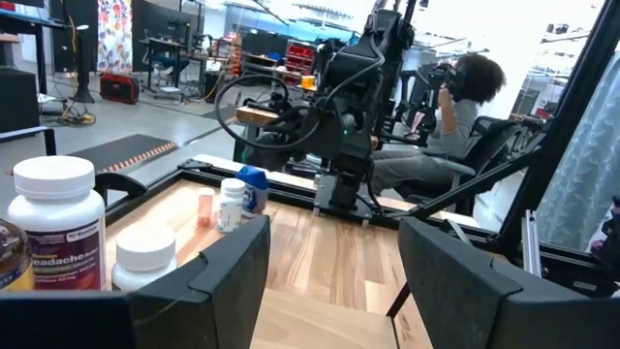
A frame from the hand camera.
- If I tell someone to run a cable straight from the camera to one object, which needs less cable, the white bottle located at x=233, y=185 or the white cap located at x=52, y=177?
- The white cap
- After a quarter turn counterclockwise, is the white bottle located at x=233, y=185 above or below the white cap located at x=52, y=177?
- Above
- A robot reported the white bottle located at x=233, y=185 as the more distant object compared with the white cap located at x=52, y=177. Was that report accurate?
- Yes
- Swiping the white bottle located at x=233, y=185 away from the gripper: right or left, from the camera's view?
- Left
